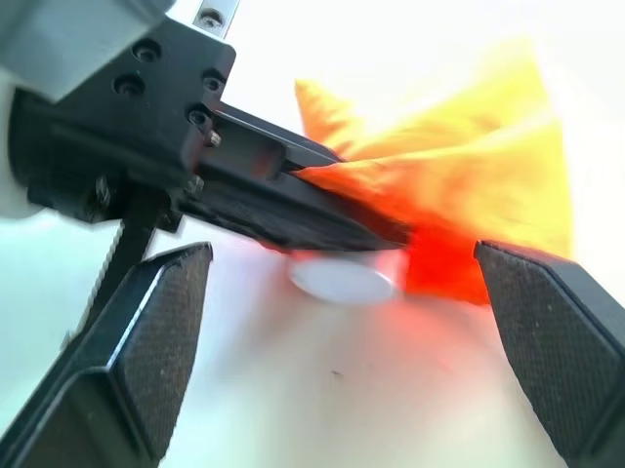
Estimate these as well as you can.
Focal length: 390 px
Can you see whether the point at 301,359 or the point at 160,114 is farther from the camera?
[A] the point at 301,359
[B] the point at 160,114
[A] the point at 301,359
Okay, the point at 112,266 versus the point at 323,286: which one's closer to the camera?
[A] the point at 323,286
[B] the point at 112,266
[B] the point at 112,266
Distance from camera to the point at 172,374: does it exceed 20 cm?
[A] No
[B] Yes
[A] No
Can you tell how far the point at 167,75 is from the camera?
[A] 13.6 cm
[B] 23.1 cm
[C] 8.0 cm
[C] 8.0 cm
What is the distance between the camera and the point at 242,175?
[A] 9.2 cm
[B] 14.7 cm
[A] 9.2 cm
